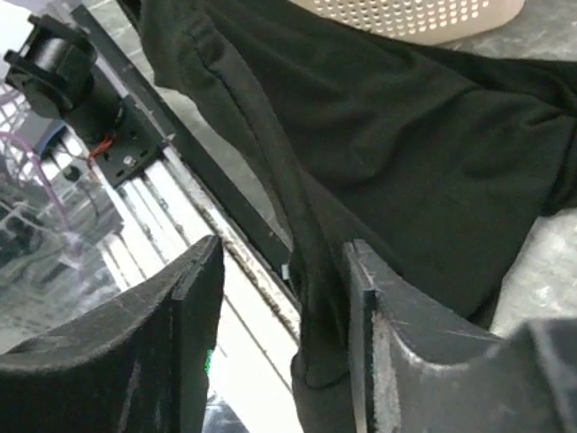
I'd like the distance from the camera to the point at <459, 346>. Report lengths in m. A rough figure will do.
approx. 0.07 meters
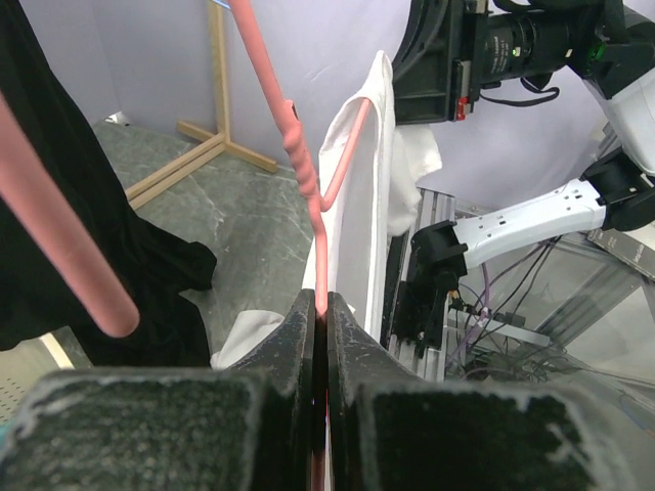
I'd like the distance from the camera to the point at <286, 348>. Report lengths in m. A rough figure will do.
approx. 0.09 meters
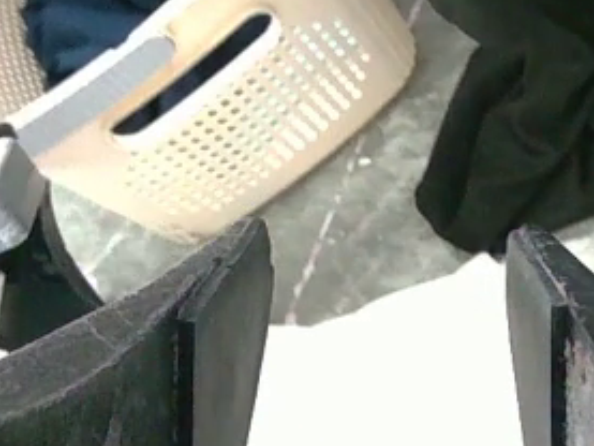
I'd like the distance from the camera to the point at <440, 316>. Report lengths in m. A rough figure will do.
approx. 0.51 meters
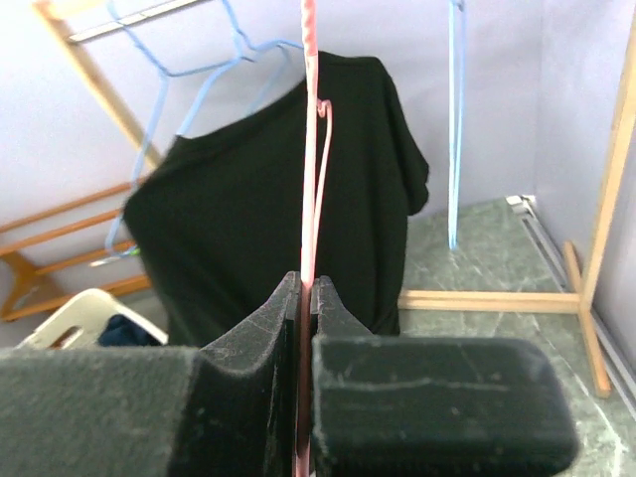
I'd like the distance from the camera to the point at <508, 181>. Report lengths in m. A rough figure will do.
approx. 0.80 meters
